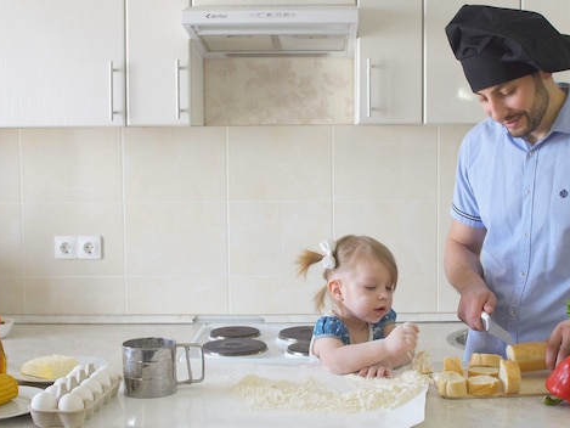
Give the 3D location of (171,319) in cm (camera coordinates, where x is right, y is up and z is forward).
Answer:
(-39, -37, 302)

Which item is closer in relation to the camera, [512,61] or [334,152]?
[512,61]

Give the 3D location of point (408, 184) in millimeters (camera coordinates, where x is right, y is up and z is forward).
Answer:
(425, 102, 2943)

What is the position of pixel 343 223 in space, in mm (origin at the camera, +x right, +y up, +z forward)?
(202, -31, 2968)

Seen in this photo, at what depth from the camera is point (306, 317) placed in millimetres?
2985

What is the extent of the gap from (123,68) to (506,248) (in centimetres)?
130

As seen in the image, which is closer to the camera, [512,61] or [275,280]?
[512,61]

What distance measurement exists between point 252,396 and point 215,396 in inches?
2.8

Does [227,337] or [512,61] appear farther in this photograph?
[227,337]

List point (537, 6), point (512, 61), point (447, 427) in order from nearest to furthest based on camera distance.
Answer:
point (447, 427), point (512, 61), point (537, 6)

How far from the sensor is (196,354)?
7.82 ft

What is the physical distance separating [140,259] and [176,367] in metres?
1.28

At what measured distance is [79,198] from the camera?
9.85 feet

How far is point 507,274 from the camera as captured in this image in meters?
2.00

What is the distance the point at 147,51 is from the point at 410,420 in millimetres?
1588

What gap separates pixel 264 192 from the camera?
2.97 meters

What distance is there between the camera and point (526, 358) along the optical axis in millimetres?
1661

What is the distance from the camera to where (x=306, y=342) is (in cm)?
259

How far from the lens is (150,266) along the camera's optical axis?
301 centimetres

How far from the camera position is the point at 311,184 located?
296 cm

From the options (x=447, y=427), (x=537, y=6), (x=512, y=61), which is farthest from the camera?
(x=537, y=6)

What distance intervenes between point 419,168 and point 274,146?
19.9 inches

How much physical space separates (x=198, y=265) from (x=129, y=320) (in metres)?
0.31
